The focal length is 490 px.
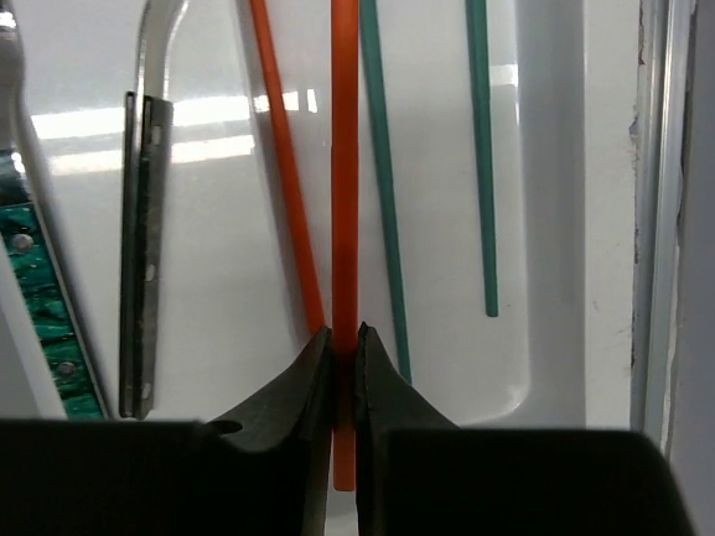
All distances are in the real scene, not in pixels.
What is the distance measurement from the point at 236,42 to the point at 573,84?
0.389 feet

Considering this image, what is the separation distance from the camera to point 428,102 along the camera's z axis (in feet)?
0.580

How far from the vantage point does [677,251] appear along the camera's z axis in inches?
9.00

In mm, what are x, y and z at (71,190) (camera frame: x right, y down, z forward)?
(-96, -26, 165)

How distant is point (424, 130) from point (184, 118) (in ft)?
0.276

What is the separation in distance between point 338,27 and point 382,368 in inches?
2.92

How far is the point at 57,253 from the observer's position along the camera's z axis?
0.554 ft

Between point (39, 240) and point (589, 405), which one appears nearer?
point (39, 240)

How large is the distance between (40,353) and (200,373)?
0.056 m

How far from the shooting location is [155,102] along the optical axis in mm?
159

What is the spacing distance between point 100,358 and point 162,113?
0.092 m

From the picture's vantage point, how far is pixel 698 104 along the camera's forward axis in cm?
21.4

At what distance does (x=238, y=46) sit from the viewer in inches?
6.39

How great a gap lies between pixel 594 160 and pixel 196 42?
0.503 feet

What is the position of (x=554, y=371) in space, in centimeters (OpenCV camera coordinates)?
(8.8, 4.7, 21.3)

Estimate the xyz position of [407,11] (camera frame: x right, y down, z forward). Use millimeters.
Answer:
(17, -88, 168)

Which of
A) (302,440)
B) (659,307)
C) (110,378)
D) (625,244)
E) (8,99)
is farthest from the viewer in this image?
(659,307)

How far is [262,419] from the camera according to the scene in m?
0.077

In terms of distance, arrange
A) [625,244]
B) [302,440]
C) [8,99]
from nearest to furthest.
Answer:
1. [302,440]
2. [8,99]
3. [625,244]

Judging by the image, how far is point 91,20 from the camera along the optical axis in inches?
6.07

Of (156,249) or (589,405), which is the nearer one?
(156,249)

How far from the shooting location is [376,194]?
0.182 meters

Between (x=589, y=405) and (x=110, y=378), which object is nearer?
(x=110, y=378)
